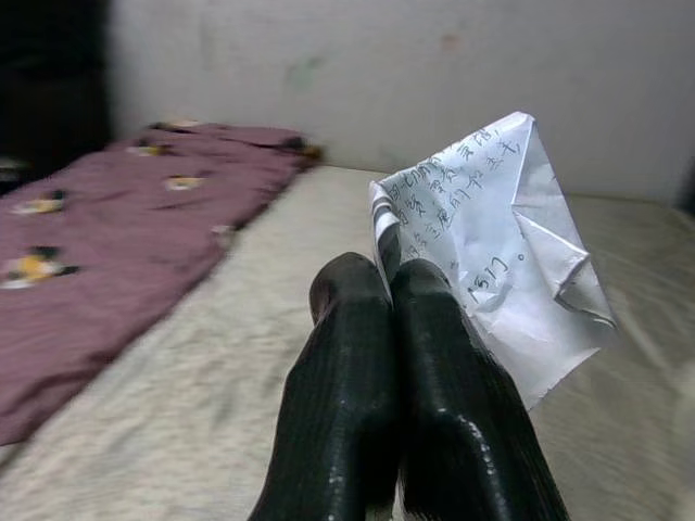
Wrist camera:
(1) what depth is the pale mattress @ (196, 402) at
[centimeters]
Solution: Roughly 57.2 centimeters
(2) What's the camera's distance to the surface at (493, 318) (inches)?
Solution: Roughly 4.7 inches
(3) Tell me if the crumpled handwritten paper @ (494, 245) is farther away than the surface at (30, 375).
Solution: No
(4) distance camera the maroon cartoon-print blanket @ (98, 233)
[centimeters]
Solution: Roughly 90.0 centimeters
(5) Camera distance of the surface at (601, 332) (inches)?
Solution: Roughly 4.0 inches
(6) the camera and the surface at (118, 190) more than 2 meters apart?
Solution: No
